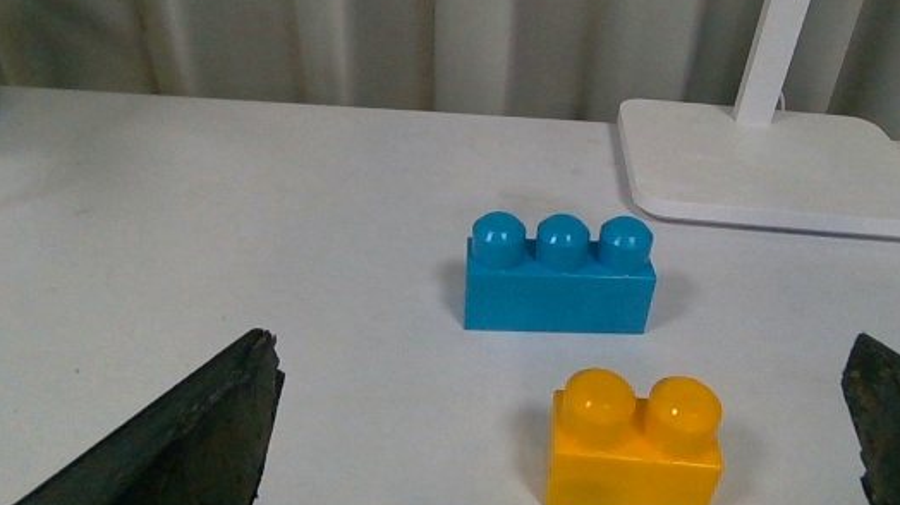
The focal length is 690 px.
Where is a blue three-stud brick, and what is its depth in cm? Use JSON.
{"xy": [557, 280], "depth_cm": 33.9}
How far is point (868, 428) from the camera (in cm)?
9.3
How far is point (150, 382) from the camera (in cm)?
32.1
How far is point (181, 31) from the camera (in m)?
0.596
